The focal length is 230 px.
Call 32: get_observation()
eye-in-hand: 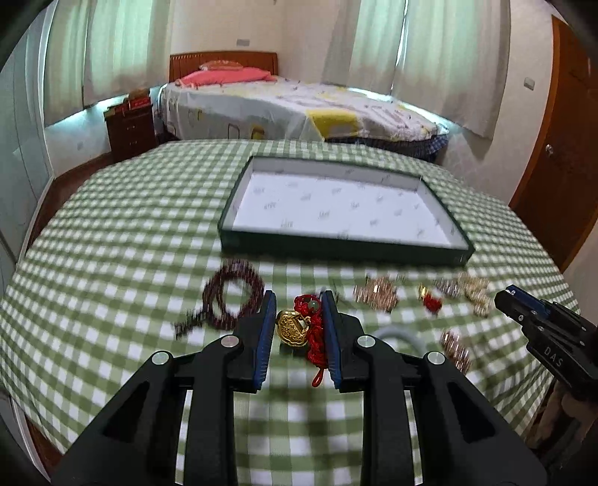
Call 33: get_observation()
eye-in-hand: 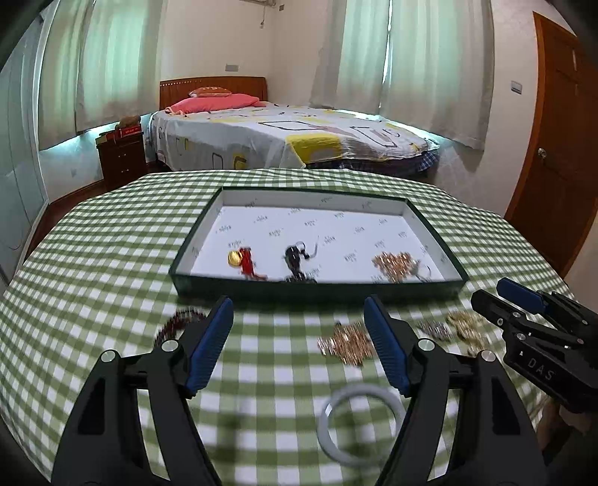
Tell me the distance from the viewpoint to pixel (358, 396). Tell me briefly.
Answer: It's about 14.7 cm away.
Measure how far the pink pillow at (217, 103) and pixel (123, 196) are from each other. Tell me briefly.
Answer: It's about 181.5 cm.
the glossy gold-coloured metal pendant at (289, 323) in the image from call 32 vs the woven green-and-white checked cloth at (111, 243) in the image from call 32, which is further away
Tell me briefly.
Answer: That's the woven green-and-white checked cloth.
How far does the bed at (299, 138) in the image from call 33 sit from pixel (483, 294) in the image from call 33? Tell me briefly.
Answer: Estimated: 59.7 cm.
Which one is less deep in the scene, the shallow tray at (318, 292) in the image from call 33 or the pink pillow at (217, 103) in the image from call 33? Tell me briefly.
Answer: The shallow tray, by the look of it.
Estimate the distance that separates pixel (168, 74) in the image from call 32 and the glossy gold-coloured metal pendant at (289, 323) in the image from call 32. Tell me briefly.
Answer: roughly 249.7 cm
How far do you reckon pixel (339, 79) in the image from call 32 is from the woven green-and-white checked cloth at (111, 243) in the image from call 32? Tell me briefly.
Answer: It's about 226.6 cm.
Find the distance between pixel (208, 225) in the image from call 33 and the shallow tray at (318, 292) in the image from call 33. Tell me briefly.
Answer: It comes to 19.0 cm.
